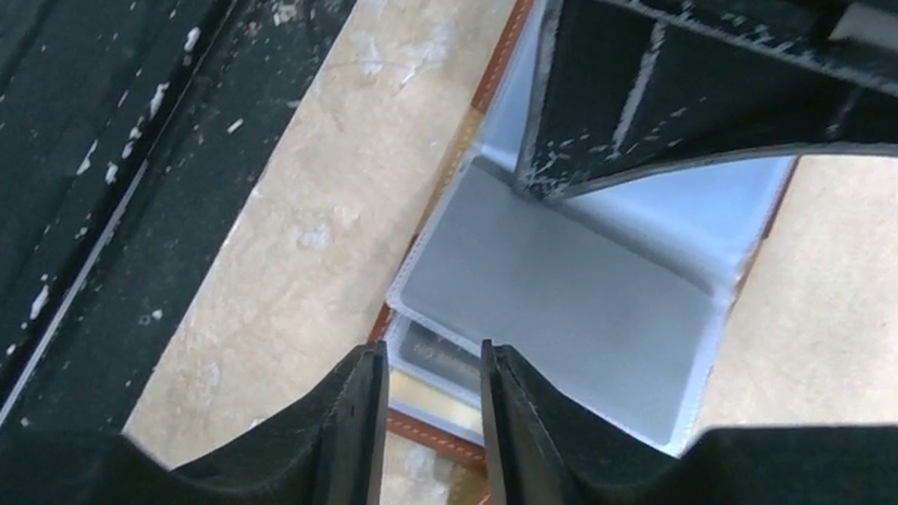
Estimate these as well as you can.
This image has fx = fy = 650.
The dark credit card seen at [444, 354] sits 50 millimeters from the gripper's fingertips.
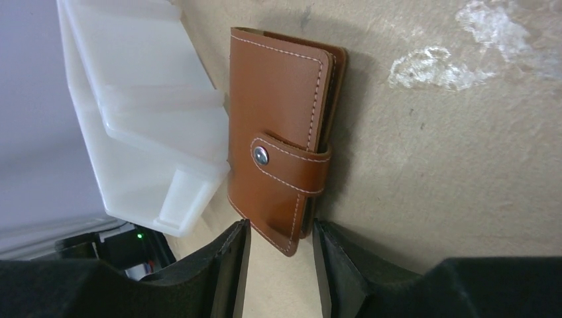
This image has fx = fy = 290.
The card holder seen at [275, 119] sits 49 millimeters from the gripper's fingertips.
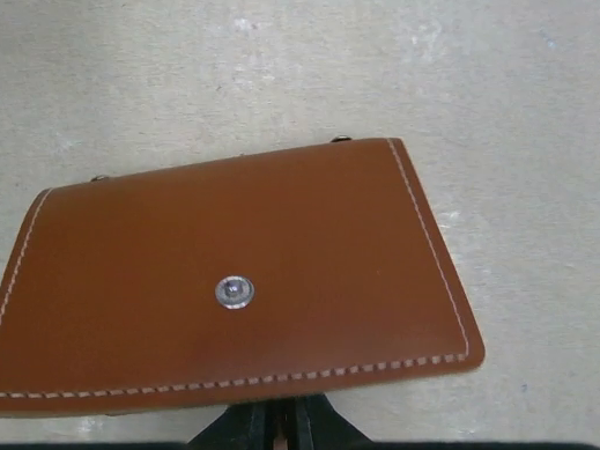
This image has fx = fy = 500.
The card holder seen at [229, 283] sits 47 millimeters from the gripper's fingertips.
